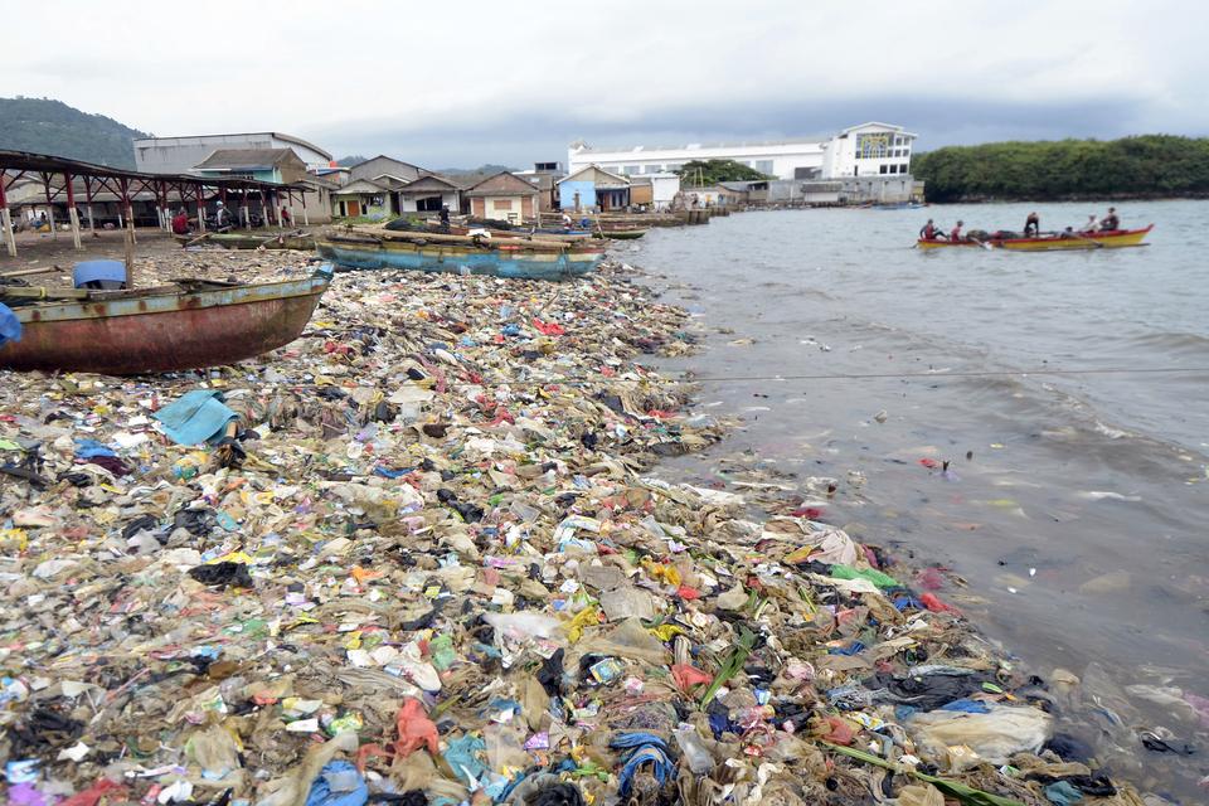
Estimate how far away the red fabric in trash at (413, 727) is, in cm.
314.3
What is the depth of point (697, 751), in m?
3.309
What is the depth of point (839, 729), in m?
3.604
